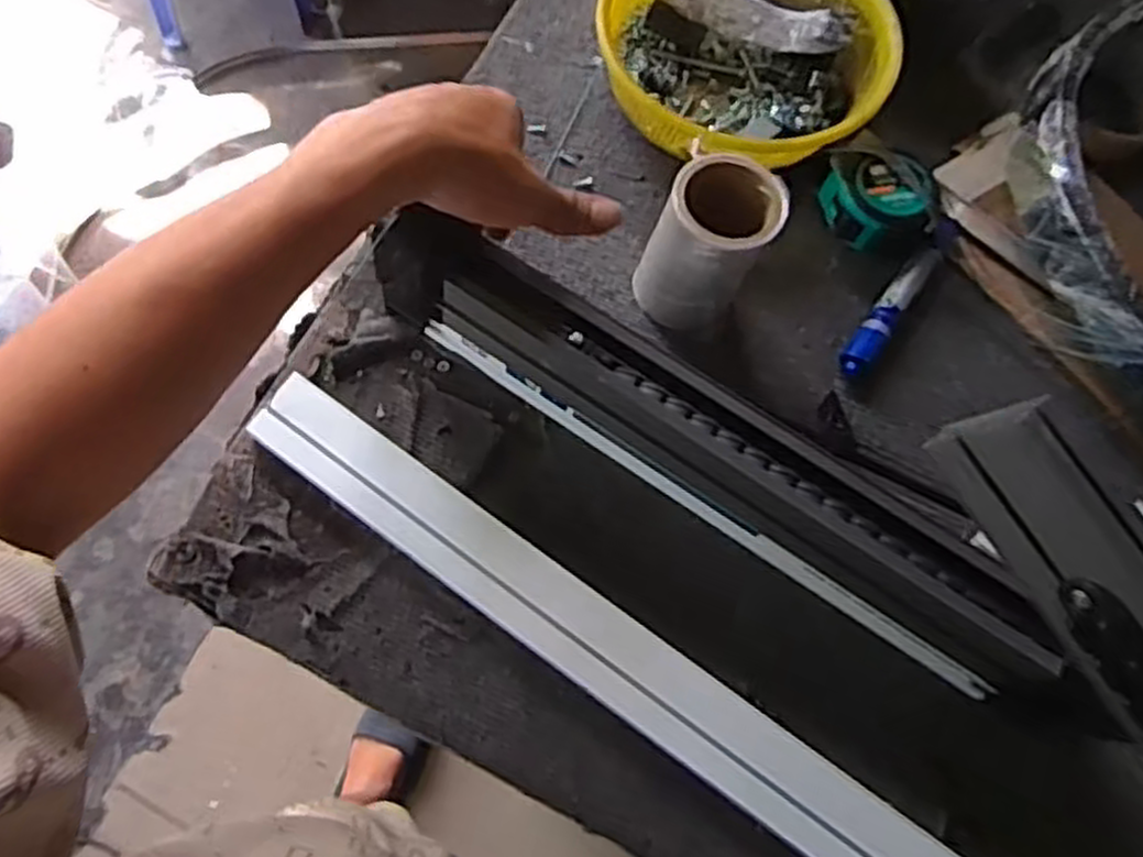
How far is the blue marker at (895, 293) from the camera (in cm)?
55.5
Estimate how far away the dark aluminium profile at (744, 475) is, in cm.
47.2
